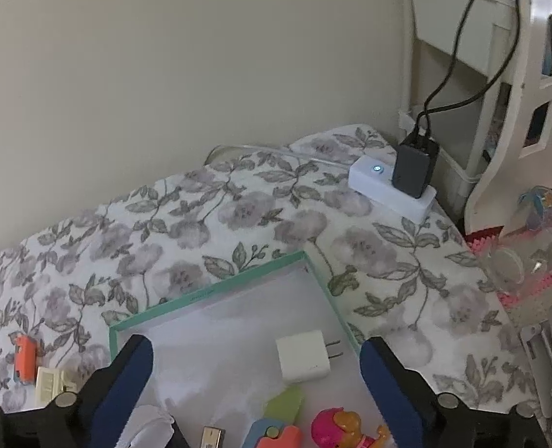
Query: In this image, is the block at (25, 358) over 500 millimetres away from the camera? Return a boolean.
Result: False
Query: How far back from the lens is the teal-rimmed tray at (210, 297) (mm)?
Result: 306 millimetres.
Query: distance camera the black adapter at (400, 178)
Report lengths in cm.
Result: 33.8 centimetres.
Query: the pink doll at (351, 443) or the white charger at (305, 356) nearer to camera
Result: The pink doll.
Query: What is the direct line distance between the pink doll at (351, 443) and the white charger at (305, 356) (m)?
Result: 0.087 metres.
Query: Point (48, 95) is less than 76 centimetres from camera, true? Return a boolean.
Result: True
